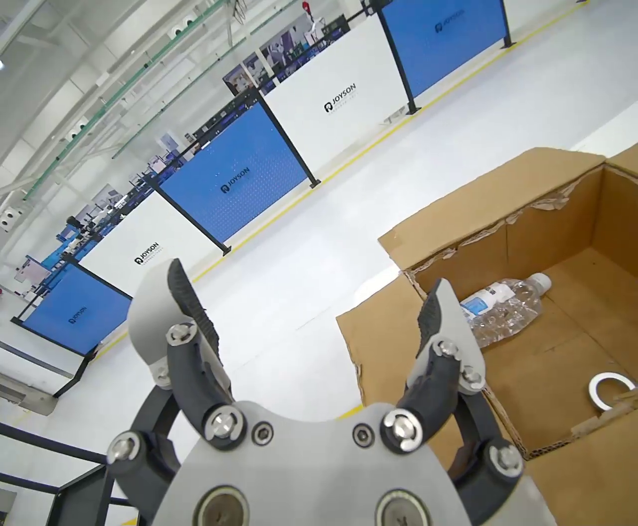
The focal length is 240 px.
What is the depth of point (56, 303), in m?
2.720
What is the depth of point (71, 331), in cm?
293.7
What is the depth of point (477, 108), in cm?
201.8
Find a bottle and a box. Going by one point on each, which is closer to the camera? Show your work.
Bottle: pixel (499, 311), depth ≈ 33.9 cm
Box: pixel (559, 214), depth ≈ 30.5 cm
Depths: 30.5 < 33.9
Closer to the camera: box
